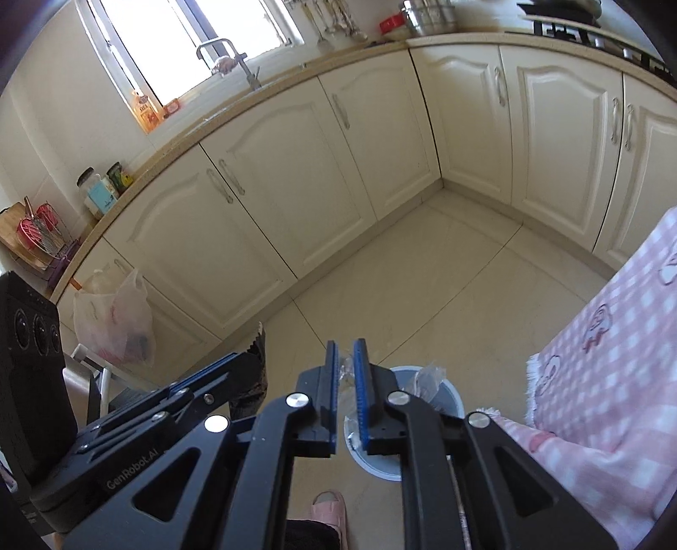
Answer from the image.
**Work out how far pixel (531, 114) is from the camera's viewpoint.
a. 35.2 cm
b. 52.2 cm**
b

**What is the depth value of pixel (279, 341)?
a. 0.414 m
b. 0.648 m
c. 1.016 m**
c

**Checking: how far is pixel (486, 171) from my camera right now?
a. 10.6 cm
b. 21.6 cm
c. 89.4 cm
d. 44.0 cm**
c

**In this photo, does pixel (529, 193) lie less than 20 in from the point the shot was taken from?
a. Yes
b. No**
b

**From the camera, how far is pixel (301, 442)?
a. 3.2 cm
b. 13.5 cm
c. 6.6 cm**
c

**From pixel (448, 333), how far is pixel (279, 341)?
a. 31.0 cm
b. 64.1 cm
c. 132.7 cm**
b

